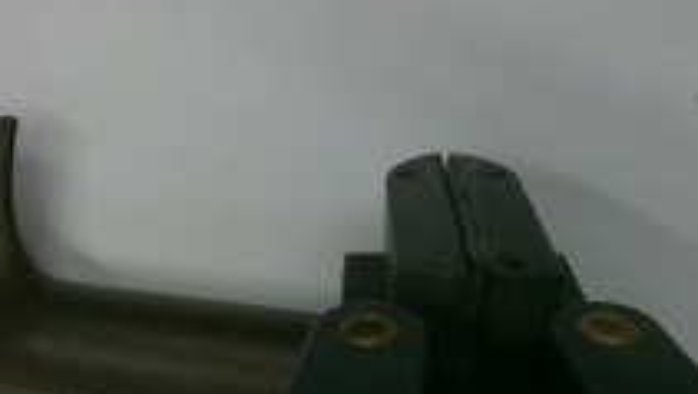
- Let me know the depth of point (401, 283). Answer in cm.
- 8 centimetres
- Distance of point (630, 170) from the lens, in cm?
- 12 centimetres
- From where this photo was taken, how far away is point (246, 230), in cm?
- 12 centimetres
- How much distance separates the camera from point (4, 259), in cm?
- 10 centimetres
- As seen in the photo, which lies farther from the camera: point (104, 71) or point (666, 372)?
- point (104, 71)
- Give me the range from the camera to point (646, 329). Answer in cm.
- 7 centimetres
